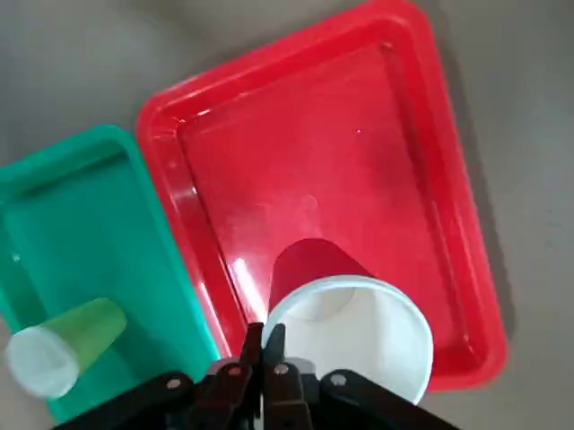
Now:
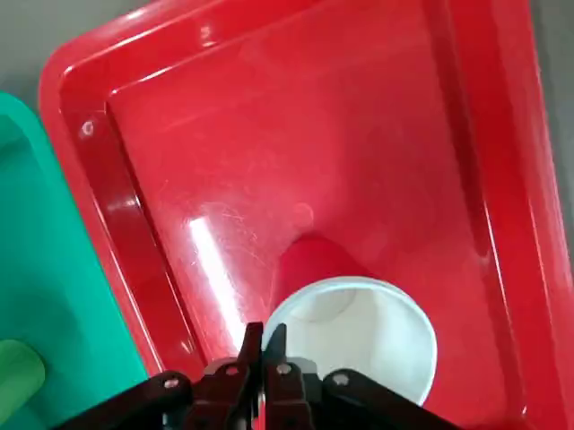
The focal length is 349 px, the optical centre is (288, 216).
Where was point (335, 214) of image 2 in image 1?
[332, 204]
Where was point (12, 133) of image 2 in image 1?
[112, 150]
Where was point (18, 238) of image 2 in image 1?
[110, 223]
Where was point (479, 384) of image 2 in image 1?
[434, 324]
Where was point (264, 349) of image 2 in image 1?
on the gripper
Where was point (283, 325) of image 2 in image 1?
on the gripper
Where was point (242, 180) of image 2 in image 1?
[268, 181]
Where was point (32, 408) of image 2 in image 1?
[115, 347]
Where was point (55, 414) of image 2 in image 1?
[131, 352]
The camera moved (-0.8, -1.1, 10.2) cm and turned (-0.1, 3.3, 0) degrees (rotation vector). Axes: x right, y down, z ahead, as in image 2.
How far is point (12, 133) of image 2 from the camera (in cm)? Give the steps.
In image 1: (112, 150)
Lens distortion: small
With the camera's turn undone = (112, 150) rotated by (0.1, -3.3, 0) degrees = (86, 147)
Parallax in x = 86 - 12 = 74 px
Pixels from centre = 86 - 288 = -202 px
Depth = (focal length × move right - pixels from centre × move ahead) / parallax = (349 × (-0.8) - (-202) × 10.2) / 74 = (-279.2 - (-2060.4)) / 74 = 1781.2 / 74 = 24.1 cm
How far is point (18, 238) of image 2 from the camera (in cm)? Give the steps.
In image 1: (110, 223)
Lens distortion: small
With the camera's turn undone = (110, 223) rotated by (0.1, -3.3, 0) degrees = (84, 223)
Parallax in x = 84 - 18 = 66 px
Pixels from centre = 84 - 288 = -204 px
Depth = (focal length × move right - pixels from centre × move ahead) / parallax = (349 × (-0.8) - (-204) × 10.2) / 66 = (-279.2 - (-2080.8)) / 66 = 1801.6 / 66 = 27.3 cm
